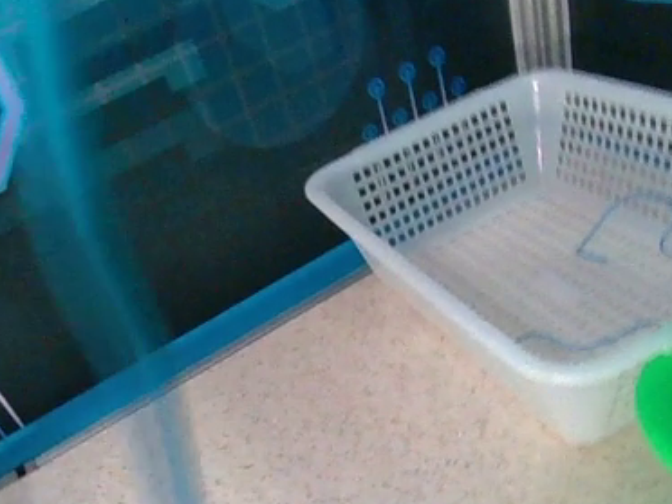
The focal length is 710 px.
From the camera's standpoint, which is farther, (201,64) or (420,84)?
(420,84)

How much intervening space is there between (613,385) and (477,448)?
12.0 cm

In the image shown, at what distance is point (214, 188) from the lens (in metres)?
0.652

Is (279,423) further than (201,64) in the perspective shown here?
No

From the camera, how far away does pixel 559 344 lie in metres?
0.524

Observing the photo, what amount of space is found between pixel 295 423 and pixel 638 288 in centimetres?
27.8

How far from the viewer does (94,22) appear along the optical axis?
0.553 metres

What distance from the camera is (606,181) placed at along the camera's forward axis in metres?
0.644

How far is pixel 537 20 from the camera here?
2.486 ft

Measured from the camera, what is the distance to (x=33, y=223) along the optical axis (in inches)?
22.68

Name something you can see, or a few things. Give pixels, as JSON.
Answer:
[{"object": "blurred blue strand", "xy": [96, 250]}]

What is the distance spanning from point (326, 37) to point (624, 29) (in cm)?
28.1

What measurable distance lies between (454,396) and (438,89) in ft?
1.160

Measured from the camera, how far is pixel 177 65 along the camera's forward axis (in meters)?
0.598

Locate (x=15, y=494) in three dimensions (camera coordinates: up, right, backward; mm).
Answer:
(-197, -262, -540)

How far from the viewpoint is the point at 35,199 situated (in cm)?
57.1

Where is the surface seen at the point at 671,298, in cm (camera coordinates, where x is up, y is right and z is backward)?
(-3.5, 24.2, -53.2)

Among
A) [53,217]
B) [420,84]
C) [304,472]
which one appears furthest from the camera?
[420,84]
